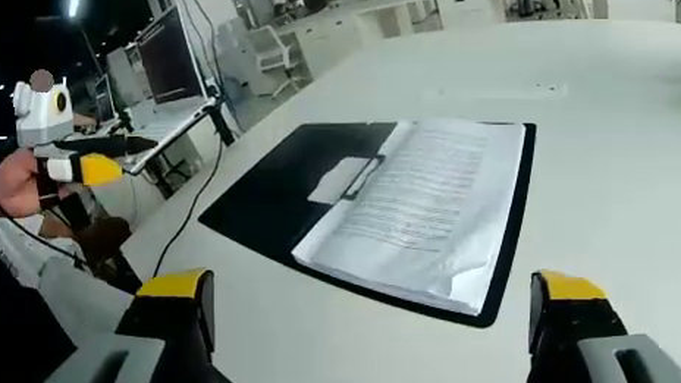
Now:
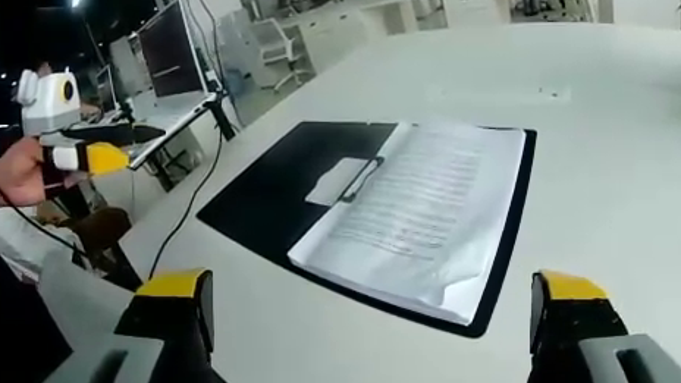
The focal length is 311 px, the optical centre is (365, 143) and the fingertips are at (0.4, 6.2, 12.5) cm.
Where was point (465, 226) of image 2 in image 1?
[469, 218]
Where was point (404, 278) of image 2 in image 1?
[410, 270]
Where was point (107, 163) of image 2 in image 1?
[101, 174]
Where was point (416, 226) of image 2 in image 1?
[420, 220]
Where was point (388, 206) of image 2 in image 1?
[390, 201]
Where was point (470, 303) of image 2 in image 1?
[478, 292]
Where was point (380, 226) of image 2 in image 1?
[384, 221]
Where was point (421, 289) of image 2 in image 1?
[429, 281]
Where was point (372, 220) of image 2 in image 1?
[375, 216]
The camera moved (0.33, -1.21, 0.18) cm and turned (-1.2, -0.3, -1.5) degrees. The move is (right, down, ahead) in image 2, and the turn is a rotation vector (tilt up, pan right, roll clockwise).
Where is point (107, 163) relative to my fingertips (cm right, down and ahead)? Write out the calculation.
Same point in image 1: (101, 174)
Lens distortion: too large to triangulate
Depth by eye ~ 20.9 cm
Right of the camera ~ -23.3 cm
Down from the camera ~ 1.8 cm
From the fingertips = (right, down, depth) - fingertips = (-23.3, 1.8, 20.9) - (0.4, 6.2, 12.5) = (-23.7, -4.4, 8.4) cm
Would the fingertips close on that exact spot? no
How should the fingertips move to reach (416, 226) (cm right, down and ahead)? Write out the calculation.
Same point in image 1: (420, 220)
Lens distortion: too large to triangulate
Depth by eye ~ 32.3 cm
Right of the camera ~ 5.5 cm
Down from the camera ~ 9.0 cm
From the fingertips = (right, down, depth) - fingertips = (5.5, 9.0, 32.3) - (0.4, 6.2, 12.5) = (5.1, 2.8, 19.8) cm
Would the fingertips close on that exact spot? no
